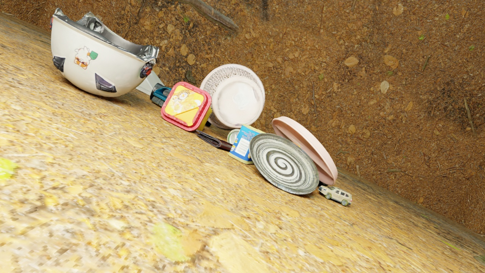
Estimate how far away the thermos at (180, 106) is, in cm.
129.7
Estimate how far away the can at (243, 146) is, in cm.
85.8
